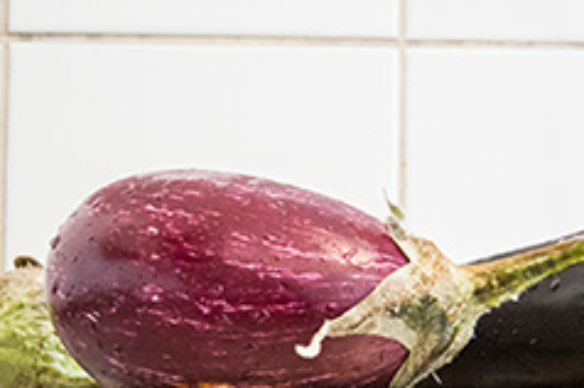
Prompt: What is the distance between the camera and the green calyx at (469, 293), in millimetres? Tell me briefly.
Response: The depth is 470 mm.

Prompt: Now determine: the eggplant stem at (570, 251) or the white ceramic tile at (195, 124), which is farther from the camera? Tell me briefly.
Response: The white ceramic tile is deeper.

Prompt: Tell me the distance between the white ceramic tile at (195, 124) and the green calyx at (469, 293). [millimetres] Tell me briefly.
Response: Just about 218 mm.

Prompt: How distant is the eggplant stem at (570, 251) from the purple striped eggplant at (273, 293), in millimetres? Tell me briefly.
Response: My estimate is 89 mm.

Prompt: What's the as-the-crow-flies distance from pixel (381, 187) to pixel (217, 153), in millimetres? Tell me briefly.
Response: I'd say 71 mm.

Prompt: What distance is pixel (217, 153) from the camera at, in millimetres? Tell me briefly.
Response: That's 649 mm.

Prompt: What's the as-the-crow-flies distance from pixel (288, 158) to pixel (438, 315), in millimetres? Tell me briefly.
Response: About 202 mm apart.

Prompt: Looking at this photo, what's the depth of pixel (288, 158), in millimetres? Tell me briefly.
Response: Somewhere near 652 mm.

